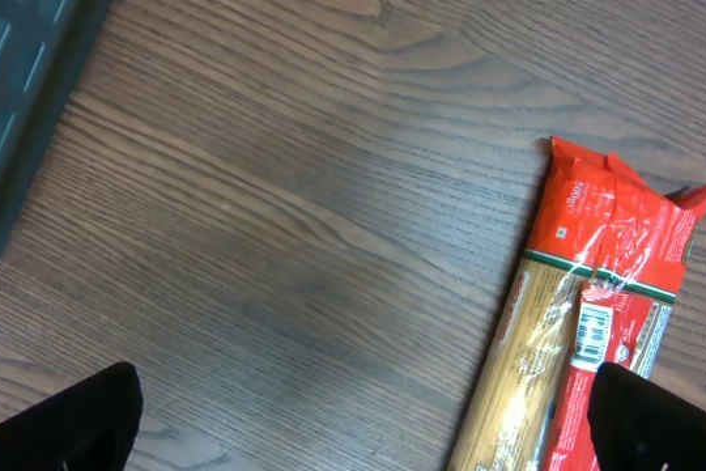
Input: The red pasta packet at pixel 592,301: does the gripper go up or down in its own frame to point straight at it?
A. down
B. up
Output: A
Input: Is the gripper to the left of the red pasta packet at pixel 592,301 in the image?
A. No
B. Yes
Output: B
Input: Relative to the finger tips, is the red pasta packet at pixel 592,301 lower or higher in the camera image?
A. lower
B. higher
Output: B
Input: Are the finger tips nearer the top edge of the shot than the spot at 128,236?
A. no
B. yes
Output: A
